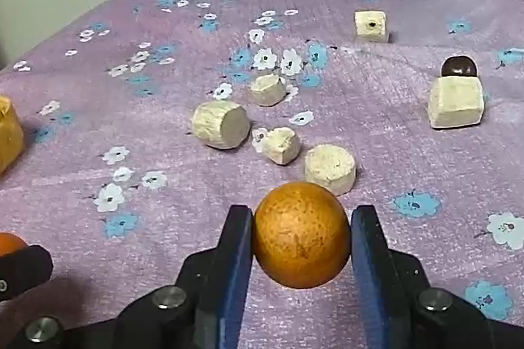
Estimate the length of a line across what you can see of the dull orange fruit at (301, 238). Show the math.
Actual span ≈ 3.0 cm
Opposite edges: (301, 182), (301, 288)
Span in pixels = 288 - 182 = 106 px
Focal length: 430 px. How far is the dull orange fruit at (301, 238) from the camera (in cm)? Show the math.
Distance = focal length · actual span / span in pixels = 430 · 3.0 / 106 = 12.2 cm
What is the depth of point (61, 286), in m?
0.19
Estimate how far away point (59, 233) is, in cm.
23.0
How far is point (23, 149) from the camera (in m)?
0.32
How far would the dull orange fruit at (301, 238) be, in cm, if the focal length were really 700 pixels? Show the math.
Distance = focal length · actual span / span in pixels = 700 · 3.0 / 106 = 19.8 cm
